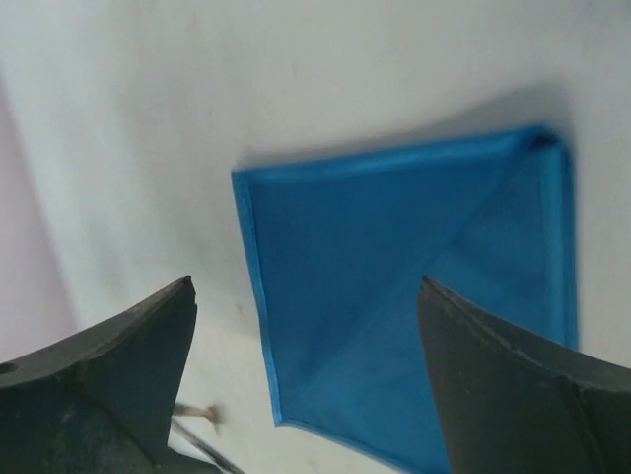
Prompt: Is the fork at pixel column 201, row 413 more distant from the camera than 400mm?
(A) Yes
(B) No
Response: A

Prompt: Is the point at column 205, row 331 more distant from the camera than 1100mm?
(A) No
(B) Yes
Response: A

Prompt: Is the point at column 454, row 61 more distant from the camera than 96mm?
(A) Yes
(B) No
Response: A

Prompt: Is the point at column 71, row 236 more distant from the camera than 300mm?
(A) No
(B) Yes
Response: B

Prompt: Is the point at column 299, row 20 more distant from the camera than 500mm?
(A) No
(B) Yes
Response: A

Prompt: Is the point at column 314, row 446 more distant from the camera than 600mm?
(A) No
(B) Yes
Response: A

